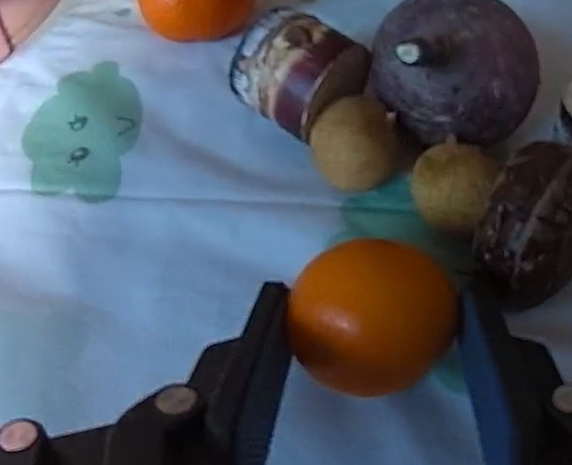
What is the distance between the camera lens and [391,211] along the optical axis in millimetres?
152

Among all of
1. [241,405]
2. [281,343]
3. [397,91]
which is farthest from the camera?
[397,91]

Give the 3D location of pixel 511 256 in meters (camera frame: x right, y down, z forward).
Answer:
(0.049, 0.006, 0.113)

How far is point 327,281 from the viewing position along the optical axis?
0.109m

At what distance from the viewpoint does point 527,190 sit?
0.367 ft

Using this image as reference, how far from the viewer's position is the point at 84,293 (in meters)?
0.143

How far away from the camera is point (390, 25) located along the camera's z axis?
0.143m

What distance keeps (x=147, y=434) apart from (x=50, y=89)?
156 millimetres

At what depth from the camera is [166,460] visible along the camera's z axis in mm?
72

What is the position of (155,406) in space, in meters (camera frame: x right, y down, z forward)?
(-0.021, 0.027, 0.081)

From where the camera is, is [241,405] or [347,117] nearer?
[241,405]

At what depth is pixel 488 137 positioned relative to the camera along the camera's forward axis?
0.144 m

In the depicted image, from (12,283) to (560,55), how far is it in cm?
21.4

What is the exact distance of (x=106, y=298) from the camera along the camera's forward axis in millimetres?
142

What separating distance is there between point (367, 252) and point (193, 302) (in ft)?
0.170

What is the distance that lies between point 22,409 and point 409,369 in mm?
97

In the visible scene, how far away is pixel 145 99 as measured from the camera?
0.182 metres

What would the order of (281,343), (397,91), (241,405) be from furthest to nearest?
(397,91) → (281,343) → (241,405)

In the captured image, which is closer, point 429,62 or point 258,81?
point 429,62

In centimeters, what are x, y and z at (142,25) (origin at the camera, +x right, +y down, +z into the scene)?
(-6.3, -8.4, 20.9)

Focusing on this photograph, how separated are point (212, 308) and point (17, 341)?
0.057 metres

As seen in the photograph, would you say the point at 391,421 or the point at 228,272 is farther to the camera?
the point at 228,272

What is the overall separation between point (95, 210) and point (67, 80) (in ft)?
0.217
